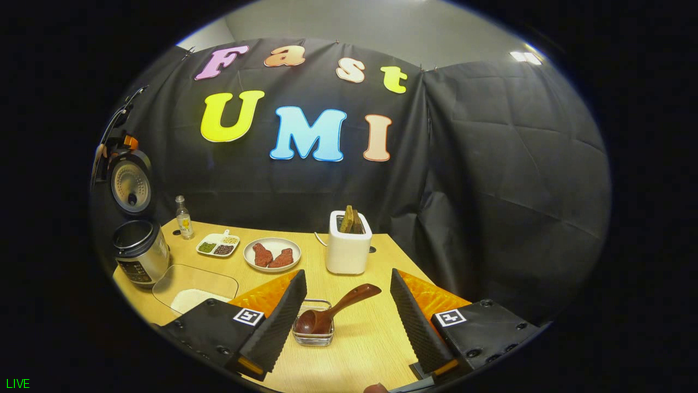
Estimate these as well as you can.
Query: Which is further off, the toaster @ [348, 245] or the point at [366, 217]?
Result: Probably the point at [366, 217].
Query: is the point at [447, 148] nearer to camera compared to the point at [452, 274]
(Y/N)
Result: N.
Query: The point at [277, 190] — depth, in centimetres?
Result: Looks like 81.1 cm.
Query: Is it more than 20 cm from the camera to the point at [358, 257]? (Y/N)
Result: Y.
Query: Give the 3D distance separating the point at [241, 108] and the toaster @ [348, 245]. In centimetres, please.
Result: roughly 85.3 cm
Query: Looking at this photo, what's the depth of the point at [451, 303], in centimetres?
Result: Estimated at 7.4 cm.
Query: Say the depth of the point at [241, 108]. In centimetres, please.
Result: About 62.1 cm from the camera.
